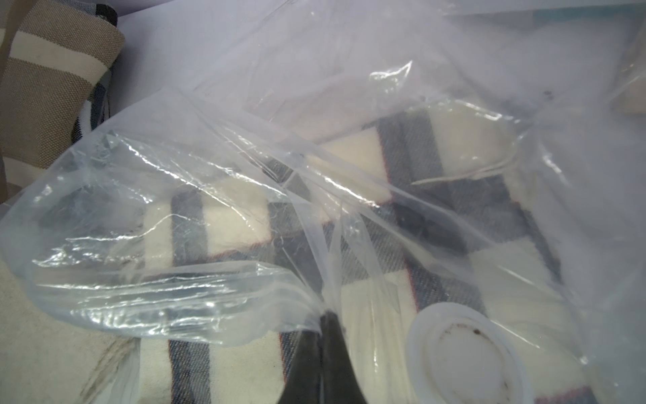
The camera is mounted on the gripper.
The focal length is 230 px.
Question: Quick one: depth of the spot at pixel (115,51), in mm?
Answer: ~332 millimeters

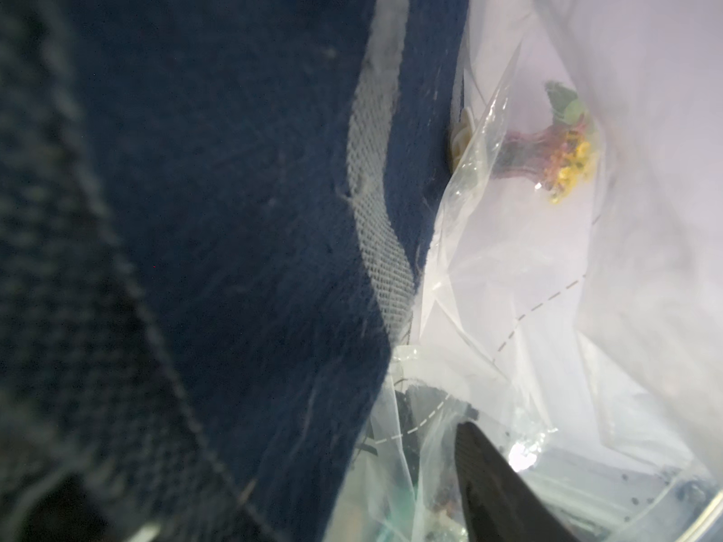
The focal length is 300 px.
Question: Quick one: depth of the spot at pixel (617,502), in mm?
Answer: ~313 millimeters

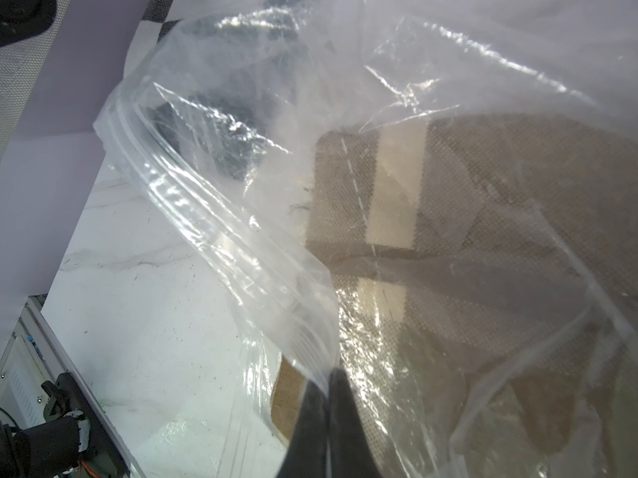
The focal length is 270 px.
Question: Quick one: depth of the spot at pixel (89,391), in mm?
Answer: ~406 millimeters

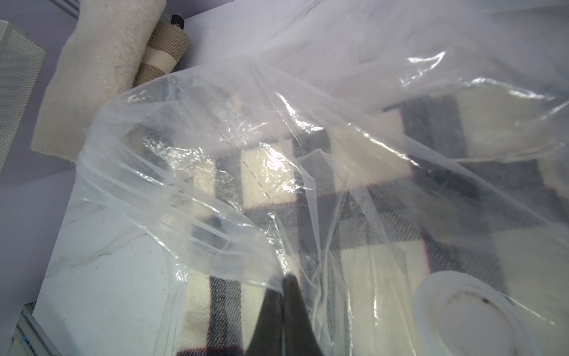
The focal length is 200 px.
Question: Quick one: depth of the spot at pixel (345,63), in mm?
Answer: ~261 millimeters

